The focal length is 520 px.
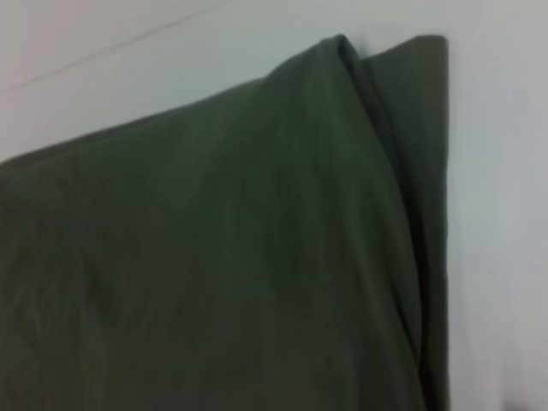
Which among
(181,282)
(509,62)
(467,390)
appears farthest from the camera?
(181,282)

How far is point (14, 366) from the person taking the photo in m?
0.385

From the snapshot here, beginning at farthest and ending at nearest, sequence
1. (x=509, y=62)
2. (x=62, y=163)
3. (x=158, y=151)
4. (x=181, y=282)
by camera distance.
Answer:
(x=62, y=163)
(x=158, y=151)
(x=181, y=282)
(x=509, y=62)

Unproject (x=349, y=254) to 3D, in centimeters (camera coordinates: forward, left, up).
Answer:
(25.8, -3.5, -2.4)

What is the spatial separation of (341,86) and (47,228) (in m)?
0.265

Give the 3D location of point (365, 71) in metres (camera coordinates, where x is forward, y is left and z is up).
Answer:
(0.289, -0.048, 0.075)

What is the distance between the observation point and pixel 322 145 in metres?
0.289

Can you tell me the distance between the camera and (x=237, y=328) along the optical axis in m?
0.285

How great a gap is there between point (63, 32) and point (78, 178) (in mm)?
189

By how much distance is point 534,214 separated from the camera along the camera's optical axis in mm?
225

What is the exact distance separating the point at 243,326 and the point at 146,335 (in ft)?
0.248

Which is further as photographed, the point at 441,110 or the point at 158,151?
the point at 158,151

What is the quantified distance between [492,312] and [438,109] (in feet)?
0.331

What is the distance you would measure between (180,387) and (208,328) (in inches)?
1.45

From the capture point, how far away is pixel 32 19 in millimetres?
561

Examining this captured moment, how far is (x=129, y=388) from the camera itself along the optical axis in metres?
0.318

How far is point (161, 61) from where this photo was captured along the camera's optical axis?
410 millimetres

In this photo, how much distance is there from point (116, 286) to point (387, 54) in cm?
22.7

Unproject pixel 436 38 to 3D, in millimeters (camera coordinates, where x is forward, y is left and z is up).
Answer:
(273, -82, 88)

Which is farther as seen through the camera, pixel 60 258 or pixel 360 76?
pixel 60 258

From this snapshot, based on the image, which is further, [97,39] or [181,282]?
[97,39]

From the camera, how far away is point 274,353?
0.877 ft

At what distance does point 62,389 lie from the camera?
0.352 meters
